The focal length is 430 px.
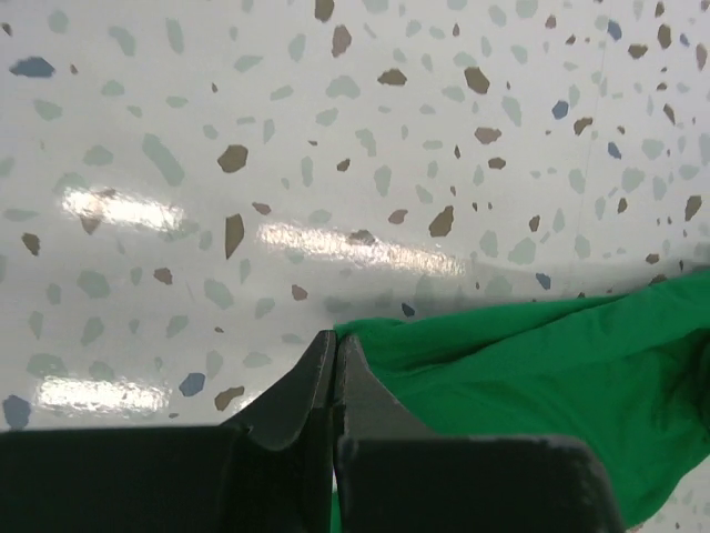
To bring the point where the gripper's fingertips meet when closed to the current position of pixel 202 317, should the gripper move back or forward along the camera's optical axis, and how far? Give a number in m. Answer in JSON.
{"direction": "forward", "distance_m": 0.105}

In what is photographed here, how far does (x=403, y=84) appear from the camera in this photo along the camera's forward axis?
28.3 cm

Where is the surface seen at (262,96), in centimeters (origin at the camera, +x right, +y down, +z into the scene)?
(-6.0, -10.5, 25.9)

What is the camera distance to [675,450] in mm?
346

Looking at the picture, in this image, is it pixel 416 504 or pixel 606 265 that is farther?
pixel 606 265

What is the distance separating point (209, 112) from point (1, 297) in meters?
0.149

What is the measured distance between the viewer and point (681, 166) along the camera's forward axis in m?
0.350

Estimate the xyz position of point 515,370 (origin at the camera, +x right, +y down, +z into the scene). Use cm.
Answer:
(10.0, 6.5, 28.1)

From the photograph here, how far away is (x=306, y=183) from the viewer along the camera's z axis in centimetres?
26.8

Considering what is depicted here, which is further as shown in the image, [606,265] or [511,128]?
[606,265]

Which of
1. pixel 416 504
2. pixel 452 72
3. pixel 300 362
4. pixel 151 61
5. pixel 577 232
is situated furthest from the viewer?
pixel 577 232

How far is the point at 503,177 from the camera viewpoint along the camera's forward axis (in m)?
0.305

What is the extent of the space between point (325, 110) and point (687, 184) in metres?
0.303

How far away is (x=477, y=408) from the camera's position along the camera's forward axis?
0.296m

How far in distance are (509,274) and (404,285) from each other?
81 mm

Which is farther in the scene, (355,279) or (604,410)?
(604,410)

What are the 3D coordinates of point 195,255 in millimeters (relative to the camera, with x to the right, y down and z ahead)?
(-97, -8, 252)

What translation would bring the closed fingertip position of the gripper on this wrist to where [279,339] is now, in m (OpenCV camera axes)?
(-0.043, 0.018, 0.118)

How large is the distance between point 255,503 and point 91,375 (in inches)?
9.55

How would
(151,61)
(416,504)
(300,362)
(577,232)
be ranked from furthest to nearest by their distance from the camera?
(577,232), (151,61), (300,362), (416,504)

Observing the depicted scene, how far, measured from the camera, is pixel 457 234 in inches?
11.67

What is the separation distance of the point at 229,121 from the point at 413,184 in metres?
0.121

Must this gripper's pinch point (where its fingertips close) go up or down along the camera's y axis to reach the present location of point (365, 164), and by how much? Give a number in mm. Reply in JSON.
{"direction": "up", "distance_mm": 92}

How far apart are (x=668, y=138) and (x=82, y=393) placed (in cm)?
45.2

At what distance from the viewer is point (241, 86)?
25.6 centimetres

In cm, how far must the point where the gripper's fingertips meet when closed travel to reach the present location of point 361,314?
13.2

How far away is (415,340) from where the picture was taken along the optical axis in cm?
27.0
